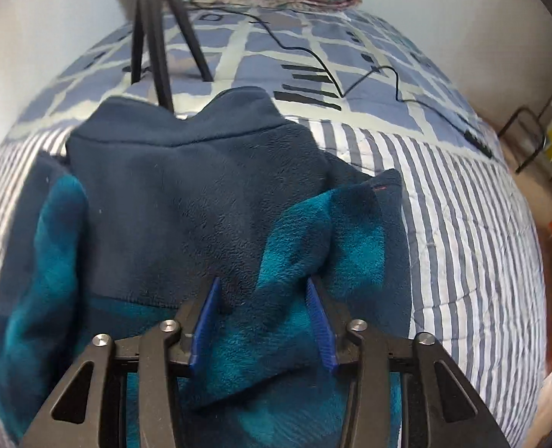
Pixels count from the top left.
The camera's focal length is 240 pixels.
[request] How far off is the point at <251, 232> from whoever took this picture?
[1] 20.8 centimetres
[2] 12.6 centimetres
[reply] 2
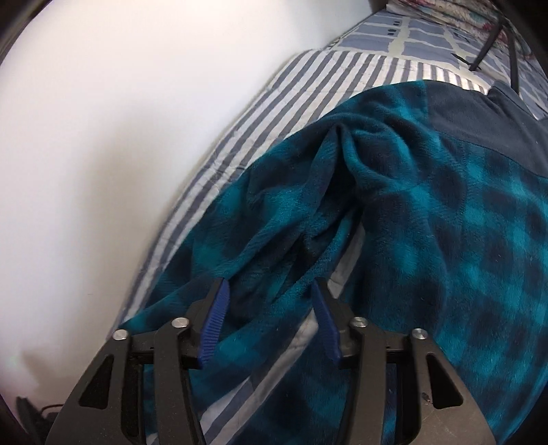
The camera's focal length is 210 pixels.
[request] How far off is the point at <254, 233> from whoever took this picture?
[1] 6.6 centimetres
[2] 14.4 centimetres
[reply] 2
